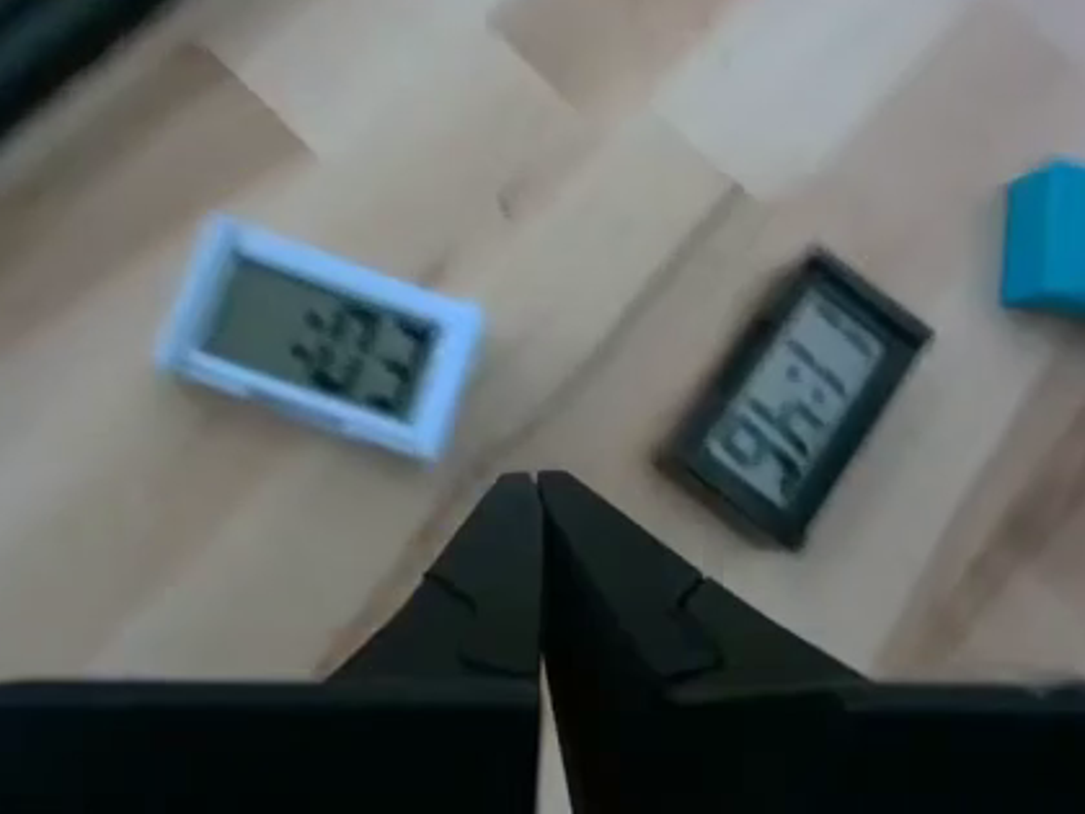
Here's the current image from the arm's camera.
What is the length of the dark display at column 796, row 404 at its widest or tallest, whichever is longer? Tell me briefly.
Roughly 6.3 cm.
Can you tell how far the white display at column 321, row 368 is from the camera? Tell me briefly.
Close to 17.6 cm.
How long is the white display at column 321, row 368 at its longest point? Tell me briefly.
I make the white display at column 321, row 368 about 6.1 cm.
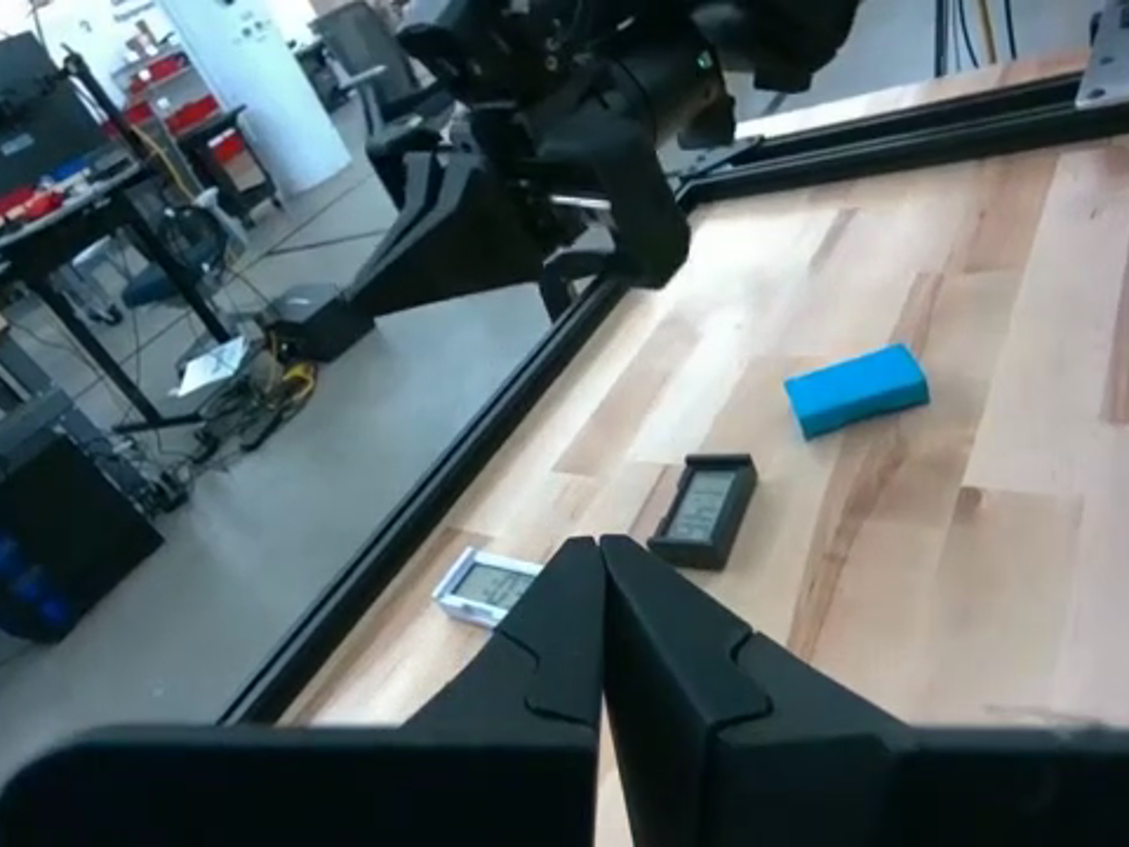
What is the length of the block at its widest or tallest, whichever is longer? Tell me briefly.
Roughly 6.4 cm.
Can you tell how far the block is from the camera? Tell me briefly.
Close to 37.4 cm.
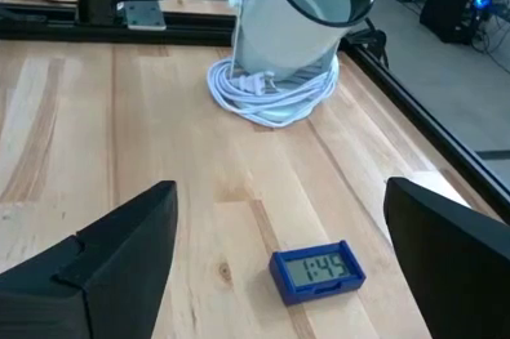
What is the length of the small blue clock at its widest or tallest, whichever is longer? Tell me briefly.
Roughly 6.3 cm.
Can you tell how far the tilted white cup is from the camera? Tell me briefly.
Close to 36.4 cm.
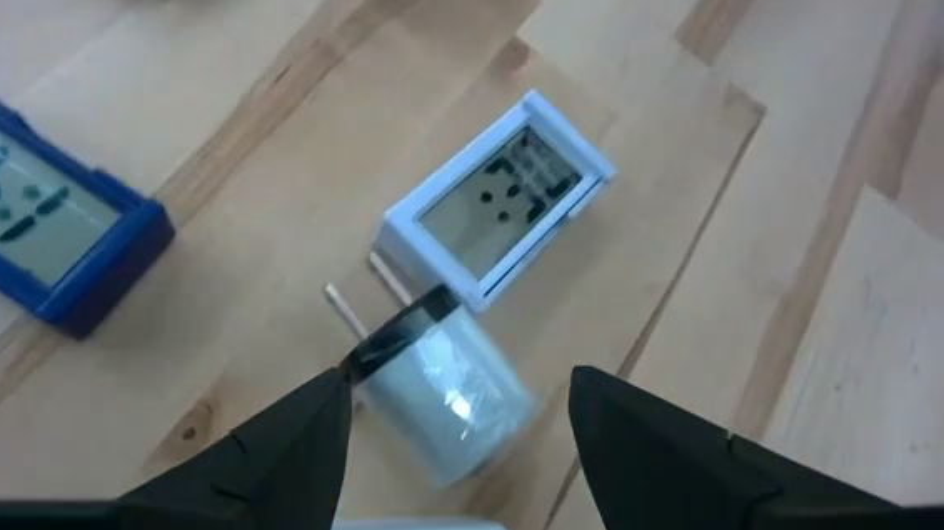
Can you tell how far the white plug block is from the camera? Tell me briefly.
Close to 10.9 cm.
